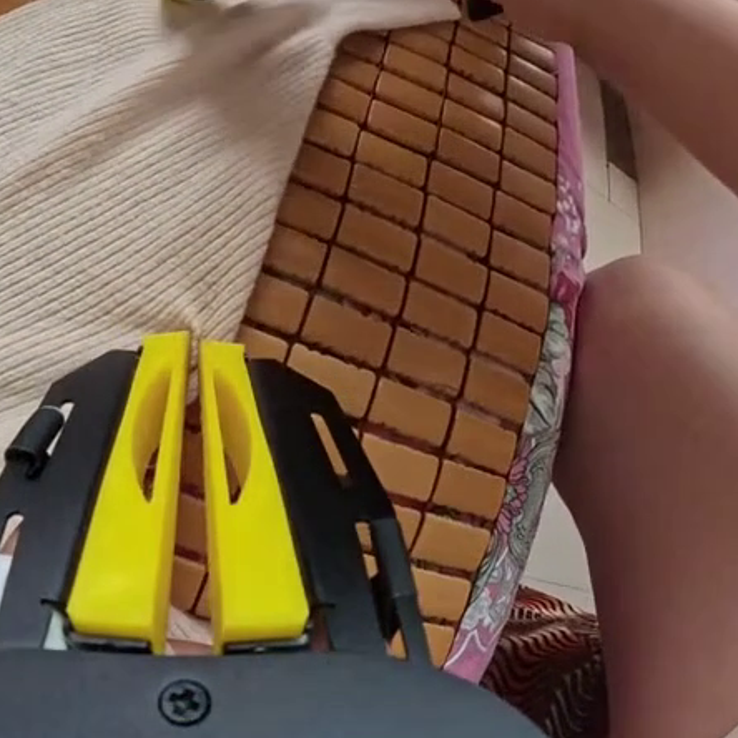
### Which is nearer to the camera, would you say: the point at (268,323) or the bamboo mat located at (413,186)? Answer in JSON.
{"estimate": "point at (268,323)"}

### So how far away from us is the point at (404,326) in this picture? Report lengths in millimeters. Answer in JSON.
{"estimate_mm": 230}

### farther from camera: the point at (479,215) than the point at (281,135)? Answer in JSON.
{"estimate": true}

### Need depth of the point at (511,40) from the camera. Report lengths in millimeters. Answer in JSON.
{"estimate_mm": 302}

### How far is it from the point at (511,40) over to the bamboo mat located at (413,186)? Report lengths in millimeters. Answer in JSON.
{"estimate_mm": 180}

